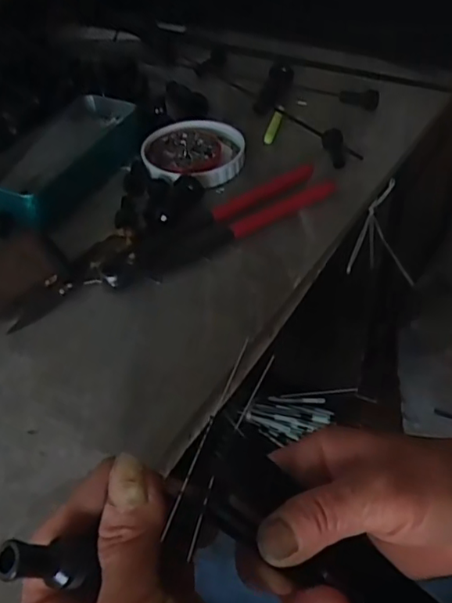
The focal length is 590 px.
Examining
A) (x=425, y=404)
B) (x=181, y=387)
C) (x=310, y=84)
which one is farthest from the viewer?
(x=425, y=404)

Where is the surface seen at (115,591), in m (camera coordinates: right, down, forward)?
(-0.038, 0.100, 0.198)

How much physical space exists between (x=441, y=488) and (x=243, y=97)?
0.46 m

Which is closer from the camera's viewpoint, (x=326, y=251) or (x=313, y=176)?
(x=326, y=251)

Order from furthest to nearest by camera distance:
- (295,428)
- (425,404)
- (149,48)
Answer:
(295,428) > (425,404) > (149,48)

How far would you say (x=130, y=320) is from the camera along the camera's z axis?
1.317 feet

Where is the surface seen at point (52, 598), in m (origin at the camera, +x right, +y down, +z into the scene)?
(-0.066, 0.112, 0.218)

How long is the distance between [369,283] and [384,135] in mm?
417

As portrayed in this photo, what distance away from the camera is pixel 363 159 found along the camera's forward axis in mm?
505

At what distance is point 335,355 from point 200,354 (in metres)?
0.74

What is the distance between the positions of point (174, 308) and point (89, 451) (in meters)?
0.12

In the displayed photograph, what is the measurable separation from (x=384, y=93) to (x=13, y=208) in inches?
15.04

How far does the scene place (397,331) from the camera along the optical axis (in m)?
1.05

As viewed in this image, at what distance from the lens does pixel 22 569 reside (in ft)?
0.66

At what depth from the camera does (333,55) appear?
0.70 m

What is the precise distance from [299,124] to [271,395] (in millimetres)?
767

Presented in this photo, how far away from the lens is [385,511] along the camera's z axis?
22.9 centimetres

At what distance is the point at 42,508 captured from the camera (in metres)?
0.31

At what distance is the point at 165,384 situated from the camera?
0.36 metres

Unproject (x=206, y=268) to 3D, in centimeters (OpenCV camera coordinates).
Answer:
(-1.5, -2.4, 43.8)

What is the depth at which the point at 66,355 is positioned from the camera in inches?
15.21

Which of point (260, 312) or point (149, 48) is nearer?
point (260, 312)

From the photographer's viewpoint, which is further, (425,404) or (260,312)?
(425,404)
